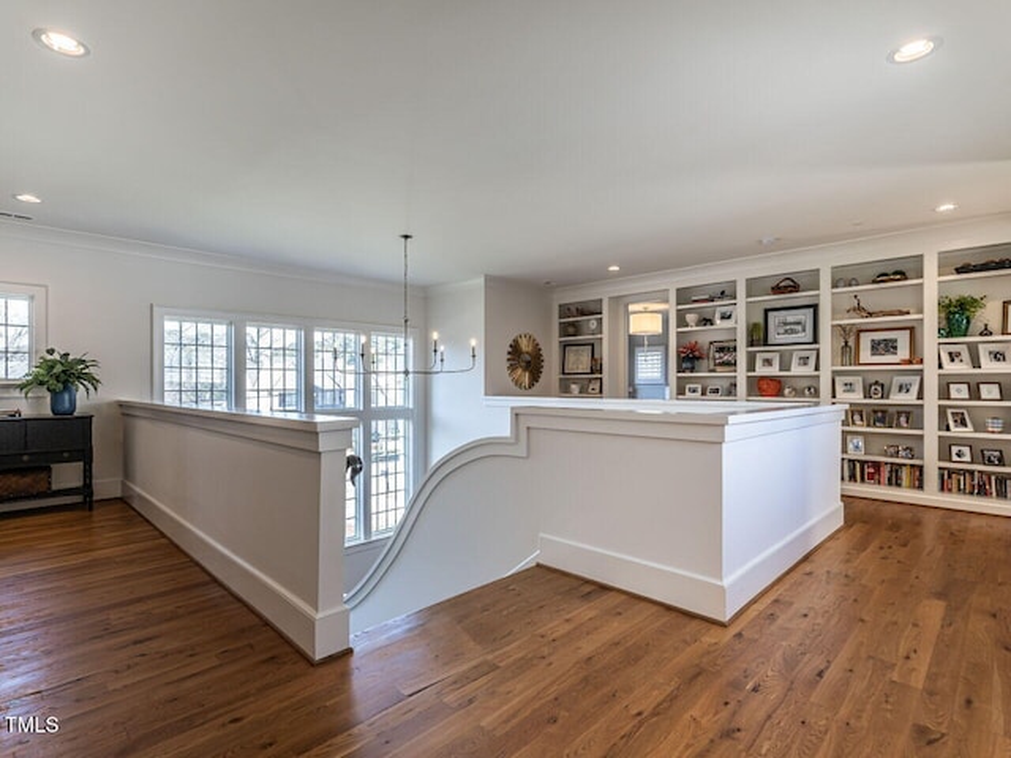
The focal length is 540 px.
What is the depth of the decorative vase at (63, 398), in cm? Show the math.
Edges: (65, 385), (65, 416)
True size ≈ 26.5 cm
Size in the image = 416 - 385 = 31 px
Depth = focal length × true size / size in the image = 540 × 26.5 / 31 = 461.6 cm
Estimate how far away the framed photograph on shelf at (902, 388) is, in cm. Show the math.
Edges: (889, 388), (920, 388)
True size ≈ 28.7 cm
Size in the image = 920 - 889 = 31 px
Depth = focal length × true size / size in the image = 540 × 28.7 / 31 = 499.9 cm
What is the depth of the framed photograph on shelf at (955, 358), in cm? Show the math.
Edges: (938, 356), (970, 357)
True size ≈ 28.5 cm
Size in the image = √((970 - 938)² + (357 - 356)²) = 32 px
Depth = focal length × true size / size in the image = 540 × 28.5 / 32 = 480.9 cm
